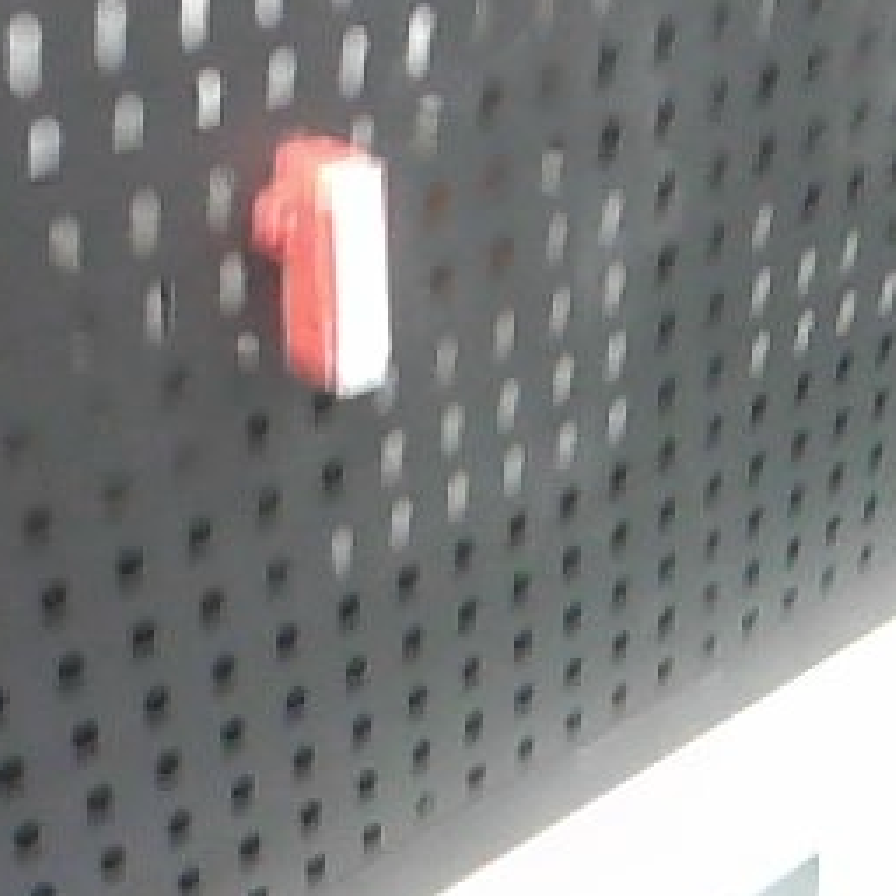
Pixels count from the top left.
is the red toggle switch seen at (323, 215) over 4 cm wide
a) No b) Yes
a) No
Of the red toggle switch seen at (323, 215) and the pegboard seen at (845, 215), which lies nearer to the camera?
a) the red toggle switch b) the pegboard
a) the red toggle switch
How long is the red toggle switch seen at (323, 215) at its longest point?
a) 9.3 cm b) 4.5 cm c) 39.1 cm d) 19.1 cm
b) 4.5 cm
